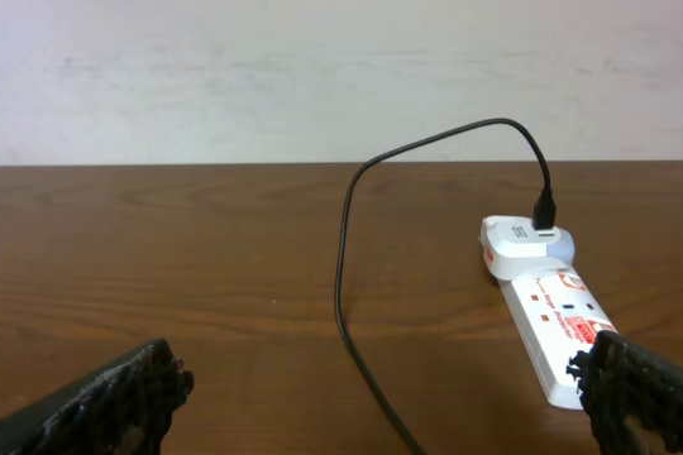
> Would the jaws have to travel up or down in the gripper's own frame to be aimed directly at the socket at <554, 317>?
Down
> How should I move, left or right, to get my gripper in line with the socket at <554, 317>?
Right
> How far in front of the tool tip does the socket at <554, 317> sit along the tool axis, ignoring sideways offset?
Roughly 0.172m
